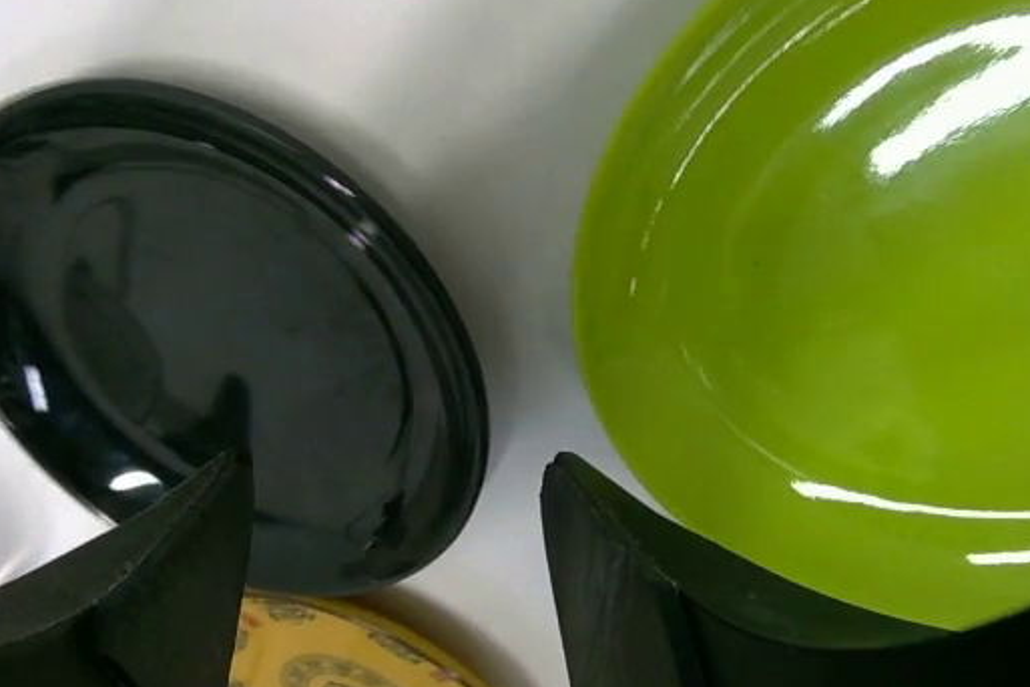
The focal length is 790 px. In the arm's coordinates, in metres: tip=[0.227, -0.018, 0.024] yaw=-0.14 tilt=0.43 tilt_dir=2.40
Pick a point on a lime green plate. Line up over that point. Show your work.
Lime green plate: pixel (810, 252)
Where the gripper would land: (443, 379)
Error right in the picture ≈ 0.064 m
Error up in the picture ≈ 0.038 m
Picture right, in the arm's axes = (cos(yaw), sin(yaw)) = (cos(-0.14), sin(-0.14)) = (0.990, -0.140)
Picture up, in the arm's axes = (-sin(yaw), cos(yaw)) = (0.140, 0.990)
Move = error right × picture right + error up × picture up = 0.064 × (0.990, -0.140) + 0.038 × (0.140, 0.990) = (0.069, 0.029) m
Target = tip + move = (0.227, -0.018) + (0.069, 0.029) = (0.296, 0.011) m
Length of the move = √(0.069² + 0.029²) = 0.075 m
Lined up before moving (within 0.02 m)? 0.075 ≥ 0.02, so no
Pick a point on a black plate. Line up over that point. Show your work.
Black plate: pixel (177, 290)
Where the gripper would land: (443, 379)
Error right in the picture ≈ -0.069 m
Error up in the picture ≈ 0.005 m
Picture right, in the arm's axes = (cos(yaw), sin(yaw)) = (cos(-0.14), sin(-0.14)) = (0.990, -0.140)
Picture up, in the arm's axes = (-sin(yaw), cos(yaw)) = (0.140, 0.990)
Move = error right × picture right + error up × picture up = -0.069 × (0.990, -0.140) + 0.005 × (0.140, 0.990) = (-0.068, 0.015) m
Target = tip + move = (0.227, -0.018) + (-0.068, 0.015) = (0.159, -0.003) m
Length of the move = √((-0.068)² + 0.015²) = 0.070 m
Lined up before moving (within 0.02 m)? 0.070 ≥ 0.02, so no
